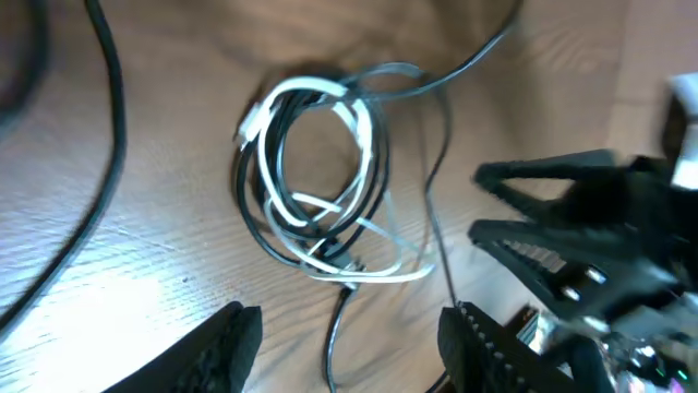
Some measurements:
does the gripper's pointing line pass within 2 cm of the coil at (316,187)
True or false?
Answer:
false
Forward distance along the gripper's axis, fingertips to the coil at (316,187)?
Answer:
~0.147 m
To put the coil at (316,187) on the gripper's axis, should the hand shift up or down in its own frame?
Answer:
down
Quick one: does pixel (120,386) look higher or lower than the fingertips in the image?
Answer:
lower
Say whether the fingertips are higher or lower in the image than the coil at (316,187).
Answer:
lower
